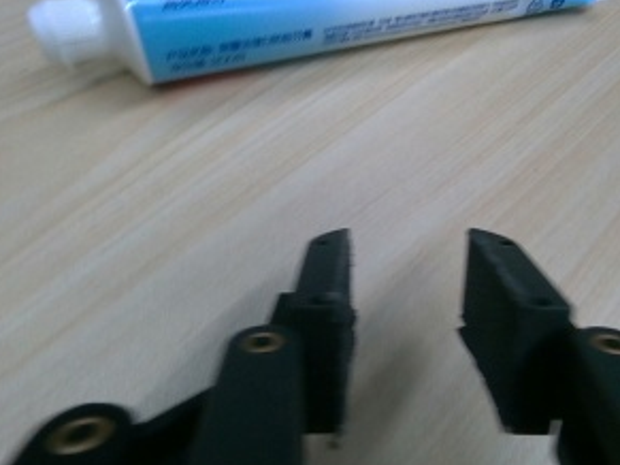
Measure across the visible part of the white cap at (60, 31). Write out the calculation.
Actual span ~ 1.8 cm
Endpoints: (37, 37), (101, 21)
Span in pixels = sqrt((101 - 37)**2 + (37 - 21)**2) = 66 px
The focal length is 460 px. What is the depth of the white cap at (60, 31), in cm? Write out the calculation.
Depth = focal length * actual span / span in pixels = 460 * 1.8 / 66 = 12.5 cm
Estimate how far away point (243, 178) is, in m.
0.143
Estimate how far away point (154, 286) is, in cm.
12.4
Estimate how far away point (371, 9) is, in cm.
15.9
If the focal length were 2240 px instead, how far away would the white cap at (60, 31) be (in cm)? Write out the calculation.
Depth = focal length * actual span / span in pixels = 2240 * 1.8 / 66 = 61.1 cm
